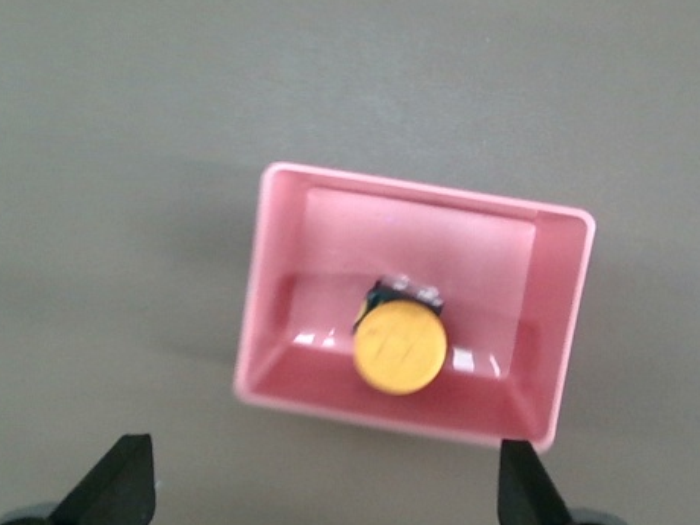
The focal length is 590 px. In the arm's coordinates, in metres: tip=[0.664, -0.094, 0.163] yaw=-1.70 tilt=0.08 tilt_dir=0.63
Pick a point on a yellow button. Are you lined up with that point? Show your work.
Yellow button: pixel (399, 340)
Where the gripper would land: (353, 372)
Offset right in the image ~ 0.019 m
Offset up in the image ~ 0.015 m
Image right, in the arm's axes = (cos(yaw), sin(yaw)) = (cos(-1.70), sin(-1.70)) = (-0.129, -0.992)
Image up, in the arm's axes = (-sin(yaw), cos(yaw)) = (0.992, -0.129)
Move = offset right * image right + offset up * image up = 0.019 * (-0.129, -0.992) + 0.015 * (0.992, -0.129) = (0.012, -0.021) m
New position = tip + move = (0.664, -0.094) + (0.012, -0.021) = (0.676, -0.115) m
Distance to move = sqrt(0.012**2 + (-0.021)**2) = 0.024 m
Lined up (within 0.02 m)? 0.024 >= 0.02, so no
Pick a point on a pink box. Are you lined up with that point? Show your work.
Pink box: pixel (504, 259)
Where the gripper would land: (353, 372)
Offset right in the image ~ 0.077 m
Offset up in the image ~ 0.038 m
Image right, in the arm's axes = (cos(yaw), sin(yaw)) = (cos(-1.70), sin(-1.70)) = (-0.129, -0.992)
Image up, in the arm's axes = (-sin(yaw), cos(yaw)) = (0.992, -0.129)
Move = offset right * image right + offset up * image up = 0.077 * (-0.129, -0.992) + 0.038 * (0.992, -0.129) = (0.028, -0.081) m
New position = tip + move = (0.664, -0.094) + (0.028, -0.081) = (0.692, -0.175) m
Distance to move = sqrt(0.028**2 + (-0.081)**2) = 0.086 m
Lined up (within 0.02 m)? 0.086 >= 0.02, so no
